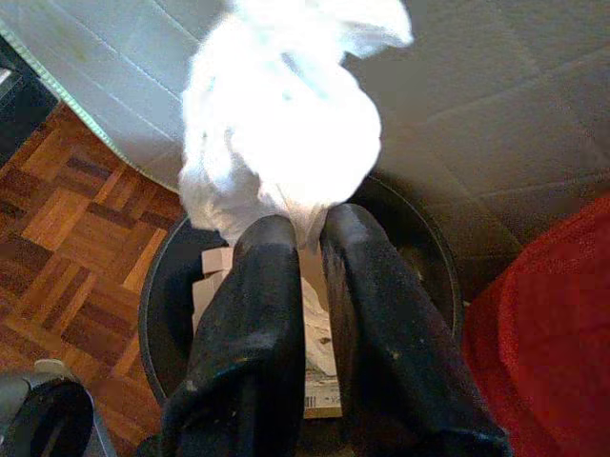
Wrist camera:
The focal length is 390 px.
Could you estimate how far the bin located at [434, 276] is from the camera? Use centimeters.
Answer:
38.0
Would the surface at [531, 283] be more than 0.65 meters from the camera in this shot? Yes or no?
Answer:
No.
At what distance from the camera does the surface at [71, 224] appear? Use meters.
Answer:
0.801
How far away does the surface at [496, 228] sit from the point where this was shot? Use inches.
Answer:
15.5
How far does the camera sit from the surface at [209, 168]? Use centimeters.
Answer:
10.5
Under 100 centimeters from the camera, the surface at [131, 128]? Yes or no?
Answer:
Yes.
